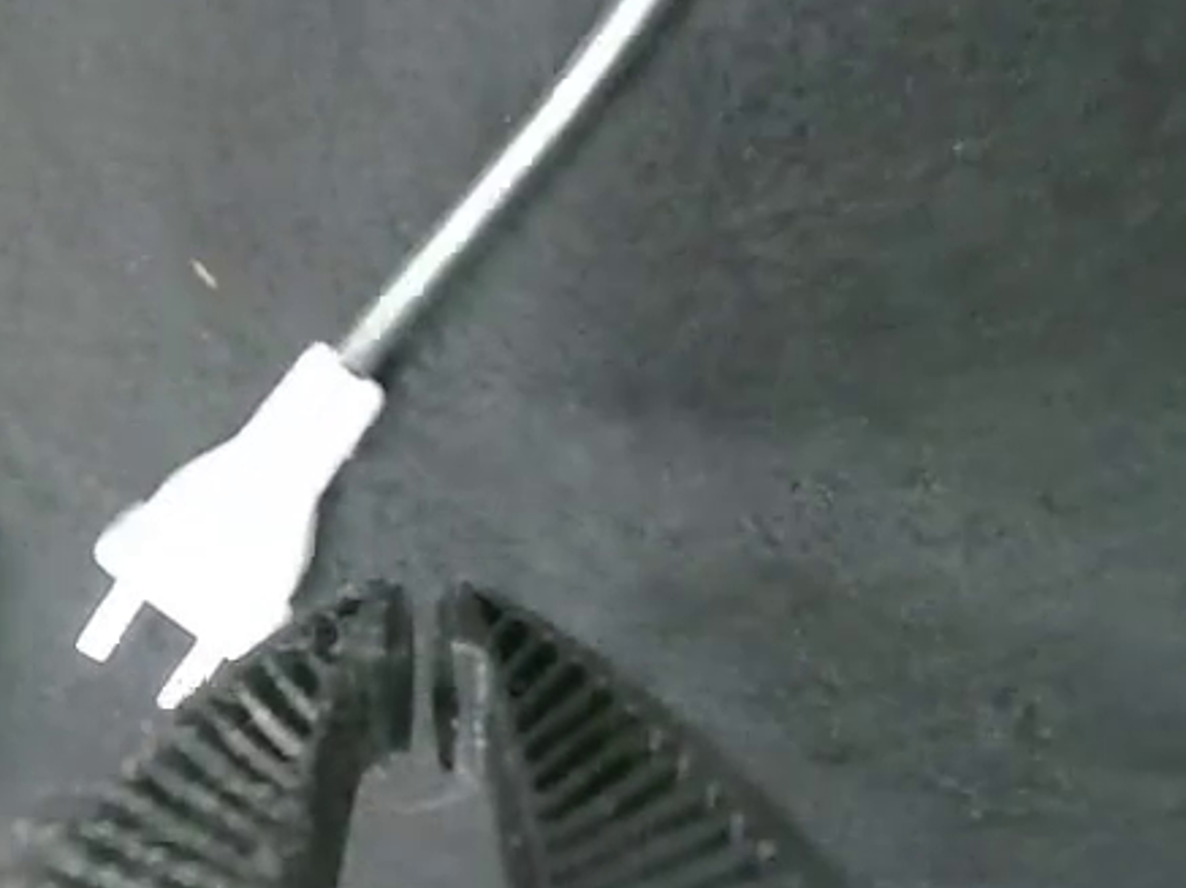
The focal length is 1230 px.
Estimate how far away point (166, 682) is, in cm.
17.9
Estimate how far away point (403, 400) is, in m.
0.157
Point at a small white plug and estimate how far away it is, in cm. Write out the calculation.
Location: (213, 552)
Edges: (183, 467), (294, 591)
Apparent size = √((294 - 183)² + (591 - 467)²) = 166 px
Physical size ≈ 2.2 cm
Depth = focal length × physical size / apparent size = 1230 × 2.2 / 166 = 16.3 cm
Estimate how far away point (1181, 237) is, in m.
0.133
